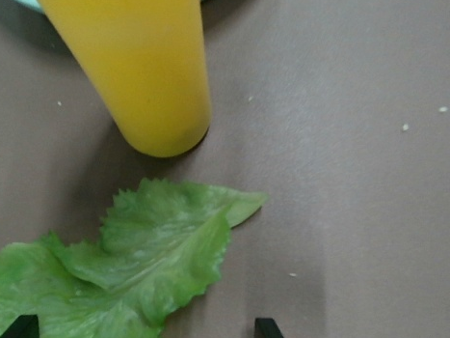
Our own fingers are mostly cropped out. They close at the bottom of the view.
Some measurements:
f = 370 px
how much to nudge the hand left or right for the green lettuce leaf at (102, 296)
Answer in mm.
About 20 mm to the left, I think.
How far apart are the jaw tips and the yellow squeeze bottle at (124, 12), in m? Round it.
The gap is 0.13 m.
